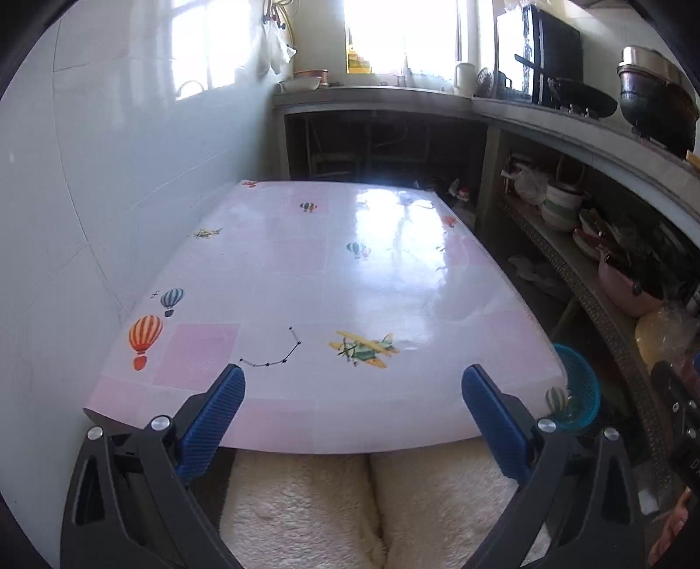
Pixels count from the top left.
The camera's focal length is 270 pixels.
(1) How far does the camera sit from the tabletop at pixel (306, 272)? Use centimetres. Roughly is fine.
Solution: 38 cm
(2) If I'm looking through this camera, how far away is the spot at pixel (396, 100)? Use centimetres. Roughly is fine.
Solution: 100 cm
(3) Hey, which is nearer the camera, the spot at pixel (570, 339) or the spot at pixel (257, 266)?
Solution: the spot at pixel (257, 266)
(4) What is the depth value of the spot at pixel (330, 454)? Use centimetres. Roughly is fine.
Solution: 19 cm
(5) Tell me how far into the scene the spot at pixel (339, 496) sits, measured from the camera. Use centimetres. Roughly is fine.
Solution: 19 cm
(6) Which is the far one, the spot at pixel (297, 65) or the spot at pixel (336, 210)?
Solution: the spot at pixel (297, 65)
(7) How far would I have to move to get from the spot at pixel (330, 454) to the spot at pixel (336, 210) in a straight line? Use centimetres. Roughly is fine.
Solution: 46 cm
